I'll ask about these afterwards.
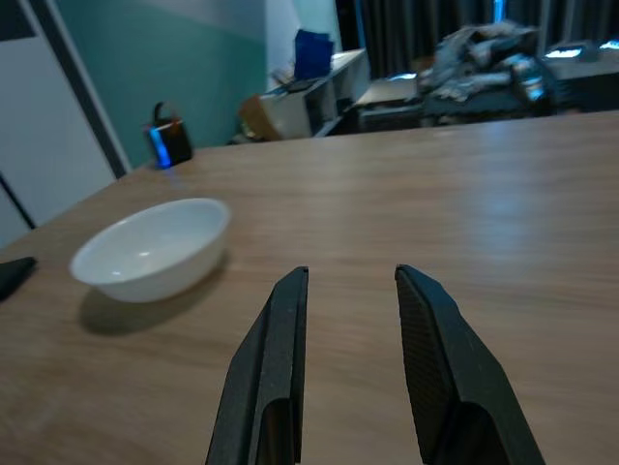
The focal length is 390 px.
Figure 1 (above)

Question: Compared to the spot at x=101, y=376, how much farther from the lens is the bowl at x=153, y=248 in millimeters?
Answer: 113

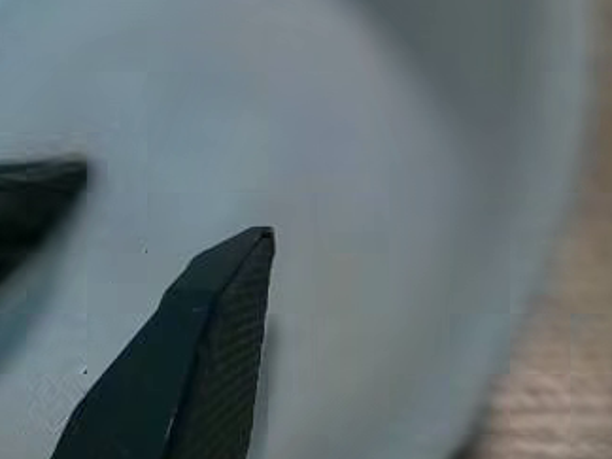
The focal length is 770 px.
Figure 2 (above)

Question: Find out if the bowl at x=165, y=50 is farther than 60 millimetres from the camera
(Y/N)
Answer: Y

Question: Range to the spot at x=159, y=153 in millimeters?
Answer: 129

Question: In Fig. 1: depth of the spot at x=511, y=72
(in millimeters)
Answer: 1553

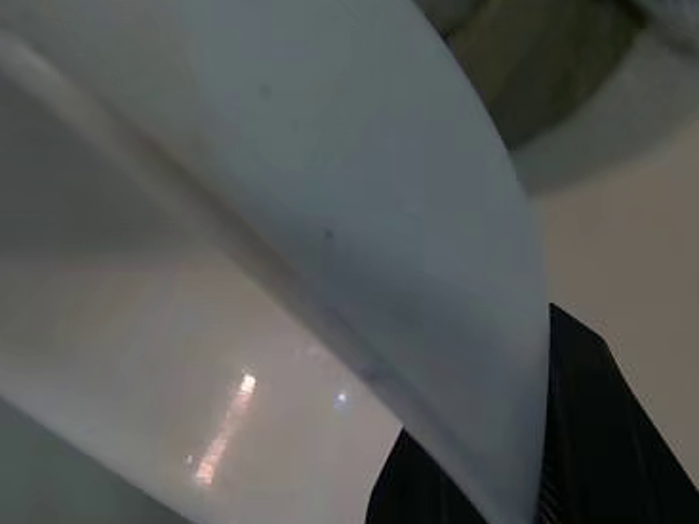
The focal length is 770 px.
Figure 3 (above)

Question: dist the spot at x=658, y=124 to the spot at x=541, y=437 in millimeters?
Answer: 841

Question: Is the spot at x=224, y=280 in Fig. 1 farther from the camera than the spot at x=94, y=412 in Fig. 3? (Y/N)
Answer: Y

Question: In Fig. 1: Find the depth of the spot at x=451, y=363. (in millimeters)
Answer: 70

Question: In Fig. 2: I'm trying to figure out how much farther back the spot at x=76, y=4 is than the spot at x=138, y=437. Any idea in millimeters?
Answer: 63

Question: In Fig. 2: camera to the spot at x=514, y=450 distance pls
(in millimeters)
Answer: 105

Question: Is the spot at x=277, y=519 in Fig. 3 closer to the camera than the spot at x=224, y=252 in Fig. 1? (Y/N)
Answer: Y

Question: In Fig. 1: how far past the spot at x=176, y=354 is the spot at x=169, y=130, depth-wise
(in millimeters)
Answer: 429

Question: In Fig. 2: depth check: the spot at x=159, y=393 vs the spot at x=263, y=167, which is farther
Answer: spot at x=263, y=167

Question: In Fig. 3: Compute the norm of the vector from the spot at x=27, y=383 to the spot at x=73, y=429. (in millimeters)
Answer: 16

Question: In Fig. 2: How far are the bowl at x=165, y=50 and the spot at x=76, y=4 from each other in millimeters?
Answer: 16

